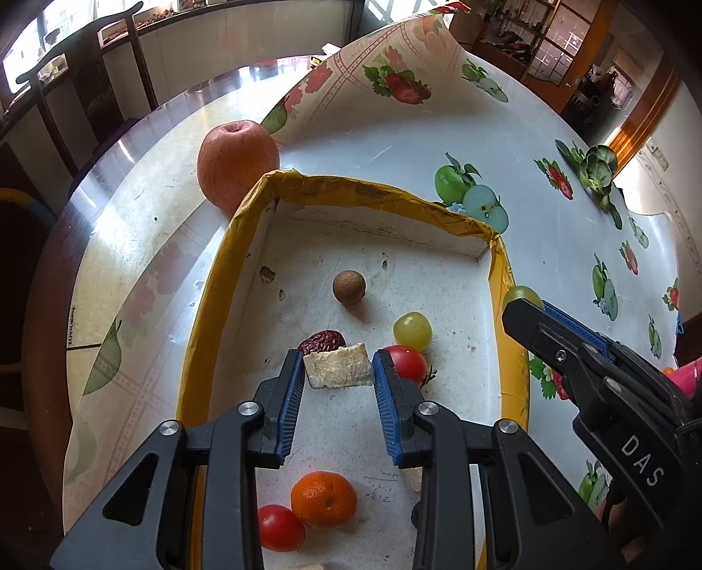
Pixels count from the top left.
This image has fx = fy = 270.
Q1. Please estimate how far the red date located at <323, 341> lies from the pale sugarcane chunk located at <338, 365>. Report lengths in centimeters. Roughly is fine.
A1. 5 cm

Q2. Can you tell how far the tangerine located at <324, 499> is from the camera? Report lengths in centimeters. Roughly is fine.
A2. 10 cm

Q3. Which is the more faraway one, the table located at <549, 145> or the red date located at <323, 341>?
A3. the table

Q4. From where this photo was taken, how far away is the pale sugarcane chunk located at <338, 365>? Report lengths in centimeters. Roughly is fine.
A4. 11 cm

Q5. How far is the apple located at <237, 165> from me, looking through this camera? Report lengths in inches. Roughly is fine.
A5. 7 in

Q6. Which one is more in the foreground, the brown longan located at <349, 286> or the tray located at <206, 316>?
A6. the tray

